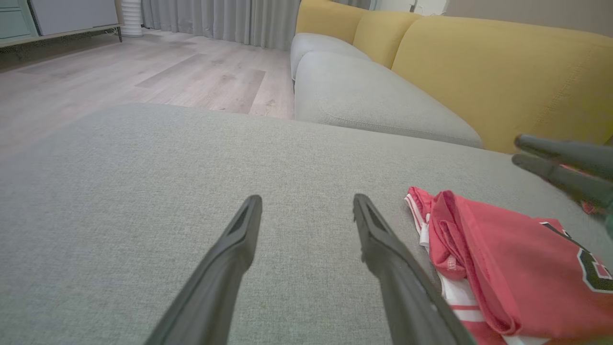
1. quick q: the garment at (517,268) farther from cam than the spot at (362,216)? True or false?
True.
